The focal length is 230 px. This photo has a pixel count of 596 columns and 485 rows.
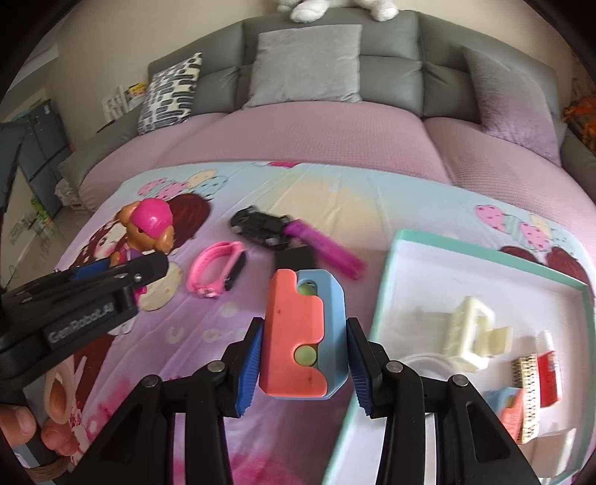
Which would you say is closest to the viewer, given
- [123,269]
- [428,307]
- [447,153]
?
[123,269]

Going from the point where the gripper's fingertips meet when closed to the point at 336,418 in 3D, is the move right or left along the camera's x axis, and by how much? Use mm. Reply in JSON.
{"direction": "right", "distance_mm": 23}

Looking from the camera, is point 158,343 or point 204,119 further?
point 204,119

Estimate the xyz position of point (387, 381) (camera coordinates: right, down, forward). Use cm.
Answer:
(3.2, 4.4, 7.3)

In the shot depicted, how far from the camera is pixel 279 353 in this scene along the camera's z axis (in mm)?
100

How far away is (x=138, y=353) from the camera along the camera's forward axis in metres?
0.174

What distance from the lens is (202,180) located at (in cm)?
34.7

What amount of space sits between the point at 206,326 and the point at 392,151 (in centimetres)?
41.6

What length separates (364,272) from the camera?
0.206m

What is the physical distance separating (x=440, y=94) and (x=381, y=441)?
96.3cm

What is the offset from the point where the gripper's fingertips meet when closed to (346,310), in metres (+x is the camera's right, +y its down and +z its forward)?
(0.036, 0.002, 0.057)

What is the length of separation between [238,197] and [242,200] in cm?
1.3

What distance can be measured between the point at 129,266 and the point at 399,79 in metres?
0.933

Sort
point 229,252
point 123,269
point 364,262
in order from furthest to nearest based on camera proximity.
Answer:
point 229,252
point 364,262
point 123,269

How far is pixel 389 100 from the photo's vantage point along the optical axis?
624 mm

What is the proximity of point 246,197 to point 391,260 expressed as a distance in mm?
210

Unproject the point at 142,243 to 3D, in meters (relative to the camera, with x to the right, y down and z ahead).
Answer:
(-0.110, -0.014, 0.130)

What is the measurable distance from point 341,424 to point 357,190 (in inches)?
10.17

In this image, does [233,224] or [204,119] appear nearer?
[233,224]

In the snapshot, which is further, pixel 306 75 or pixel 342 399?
pixel 306 75

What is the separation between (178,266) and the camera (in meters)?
0.236

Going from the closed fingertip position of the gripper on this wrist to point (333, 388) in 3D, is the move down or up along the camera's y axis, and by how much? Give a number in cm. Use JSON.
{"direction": "down", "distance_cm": 2.0}

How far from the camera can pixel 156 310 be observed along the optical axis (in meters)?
0.204

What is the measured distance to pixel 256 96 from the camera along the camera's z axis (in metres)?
0.631

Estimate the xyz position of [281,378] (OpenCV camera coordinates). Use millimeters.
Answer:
(-9, 52, 94)

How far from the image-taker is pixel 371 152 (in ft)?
1.225

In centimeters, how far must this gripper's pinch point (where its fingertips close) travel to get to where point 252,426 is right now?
9.2
